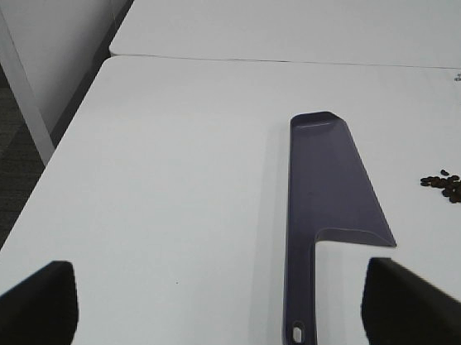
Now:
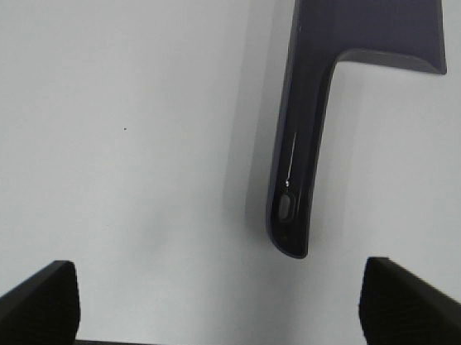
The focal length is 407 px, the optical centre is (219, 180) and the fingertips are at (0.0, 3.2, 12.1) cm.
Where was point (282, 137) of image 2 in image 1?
[287, 287]
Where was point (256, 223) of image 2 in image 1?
out of view
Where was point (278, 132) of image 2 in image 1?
[284, 288]
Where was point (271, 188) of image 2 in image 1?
[284, 321]
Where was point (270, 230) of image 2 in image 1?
out of view
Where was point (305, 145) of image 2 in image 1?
[306, 291]
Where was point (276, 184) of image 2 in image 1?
[287, 316]
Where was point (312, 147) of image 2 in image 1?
[311, 292]
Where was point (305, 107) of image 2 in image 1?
[301, 267]
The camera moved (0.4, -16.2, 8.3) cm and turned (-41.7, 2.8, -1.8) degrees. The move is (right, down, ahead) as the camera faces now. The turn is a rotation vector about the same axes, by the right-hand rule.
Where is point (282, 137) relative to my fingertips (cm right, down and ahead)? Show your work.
Same point in image 1: (287, 287)
Lens distortion: small
With the camera's turn undone = (287, 287) rotated by (41.7, -2.8, 1.8) degrees = (272, -25)
Shift in y = -25 - 137 = -162 px
Pixels from centre = -25 - 180 = -205 px
Depth = (focal length · move down - pixels from centre · move ahead) / shift = (407 · (-16.2) - (-205) · 8.3) / (-162) = (-6593.4 - (-1701.5)) / (-162) = -4891.9 / (-162) = 30.2 cm
Right of the camera = (x - centre x) · depth / focal length = (282 - 219) · 30.2 / 407 = 4.7 cm
Down from the camera = (y - centre y) · depth / focal length = (137 - 180) · 30.2 / 407 = -3.2 cm
From the fingertips = (right, down, depth) - fingertips = (4.7, -3.2, 30.2) - (0.0, 3.2, 12.1) = (4.7, -6.4, 18.1) cm
Between the fingers? no
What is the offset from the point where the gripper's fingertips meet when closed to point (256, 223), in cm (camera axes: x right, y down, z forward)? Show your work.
Same point in image 1: out of view, so can't triangulate
Depth ≈ 30.1 cm
Right of the camera = (x - centre x) · depth / focal length = (256 - 219) · 30.1 / 407 = 2.7 cm
Down from the camera = (y - centre y) · depth / focal length = (223 - 180) · 30.1 / 407 = 3.2 cm
From the fingertips = (right, down, depth) - fingertips = (2.7, 3.2, 30.1) - (0.0, 3.2, 12.1) = (2.7, 0.0, 18.0) cm
Between the fingers? no
